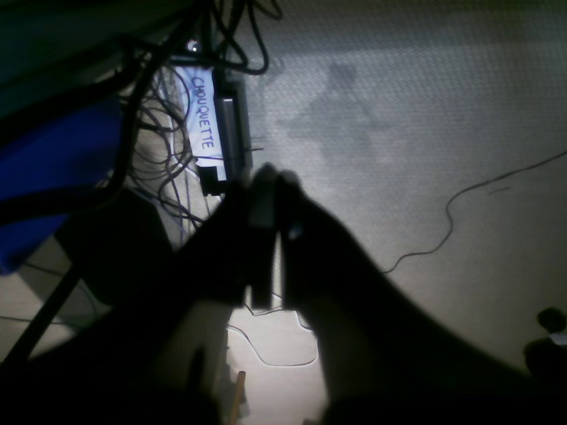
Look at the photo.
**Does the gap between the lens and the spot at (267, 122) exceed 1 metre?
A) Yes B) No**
B

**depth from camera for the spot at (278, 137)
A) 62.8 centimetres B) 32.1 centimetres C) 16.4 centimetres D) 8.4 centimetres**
A

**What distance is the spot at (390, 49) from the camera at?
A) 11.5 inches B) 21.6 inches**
B

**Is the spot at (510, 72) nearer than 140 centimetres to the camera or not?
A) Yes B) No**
A

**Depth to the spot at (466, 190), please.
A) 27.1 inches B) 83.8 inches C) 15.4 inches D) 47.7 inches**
A

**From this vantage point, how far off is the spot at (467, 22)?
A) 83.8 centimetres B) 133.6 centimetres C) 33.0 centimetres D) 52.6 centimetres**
D

